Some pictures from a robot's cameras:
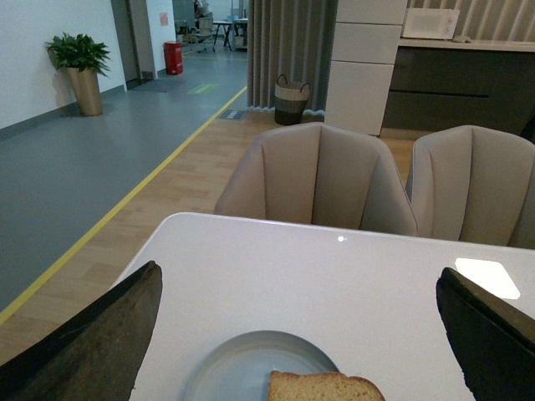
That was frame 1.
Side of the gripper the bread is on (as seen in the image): right
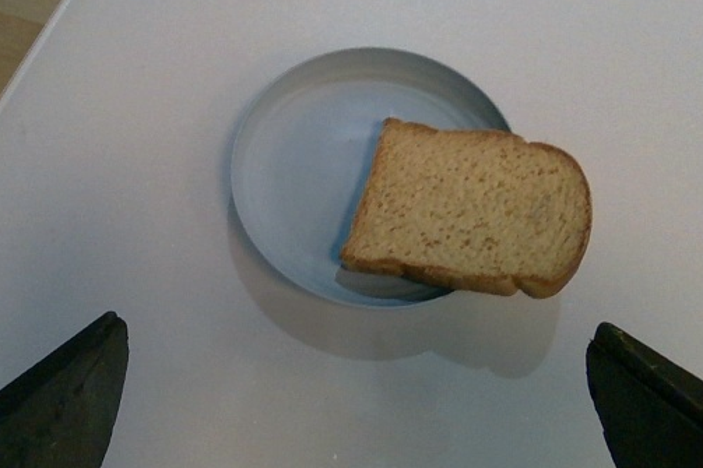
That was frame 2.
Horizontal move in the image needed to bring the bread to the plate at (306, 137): left.
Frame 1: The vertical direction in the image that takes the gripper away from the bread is up.
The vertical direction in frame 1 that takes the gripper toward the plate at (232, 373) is down.
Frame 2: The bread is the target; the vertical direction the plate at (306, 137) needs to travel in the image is down.
